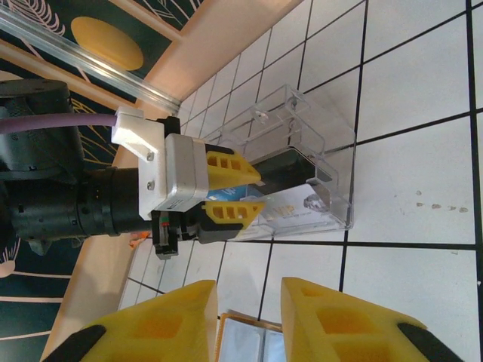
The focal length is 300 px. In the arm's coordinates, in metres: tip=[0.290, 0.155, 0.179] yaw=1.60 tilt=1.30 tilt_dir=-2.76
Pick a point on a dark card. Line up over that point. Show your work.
Dark card: pixel (290, 162)
Spot straight below the gripper: (469, 349)
Gap right in the picture ≈ -0.056 m
Gap up in the picture ≈ 0.150 m
Picture right, in the arm's axes = (cos(yaw), sin(yaw)) = (cos(1.60), sin(1.60)) = (-0.029, 1.000)
Picture up, in the arm's axes = (-sin(yaw), cos(yaw)) = (-1.000, -0.029)
Move = gap right * picture right + gap up * picture up = -0.056 * (-0.029, 1.000) + 0.150 * (-1.000, -0.029) = (-0.148, -0.060) m
Goal = tip + move = (0.290, 0.155) + (-0.148, -0.060) = (0.142, 0.095) m
Length of the move = sqrt((-0.148)^2 + (-0.060)^2) = 0.160 m
Already lined up (within 0.02 m)? 0.160 >= 0.02, so no
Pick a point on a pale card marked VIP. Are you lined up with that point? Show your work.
Pale card marked VIP: pixel (302, 215)
Spot straight below the gripper: (469, 349)
Gap right in the picture ≈ -0.086 m
Gap up in the picture ≈ 0.127 m
Picture right, in the arm's axes = (cos(yaw), sin(yaw)) = (cos(1.60), sin(1.60)) = (-0.029, 1.000)
Picture up, in the arm's axes = (-sin(yaw), cos(yaw)) = (-1.000, -0.029)
Move = gap right * picture right + gap up * picture up = -0.086 * (-0.029, 1.000) + 0.127 * (-1.000, -0.029) = (-0.125, -0.090) m
Goal = tip + move = (0.290, 0.155) + (-0.125, -0.090) = (0.165, 0.065) m
Length of the move = sqrt((-0.125)^2 + (-0.090)^2) = 0.154 m
Lined up (within 0.02 m)? 0.154 >= 0.02, so no
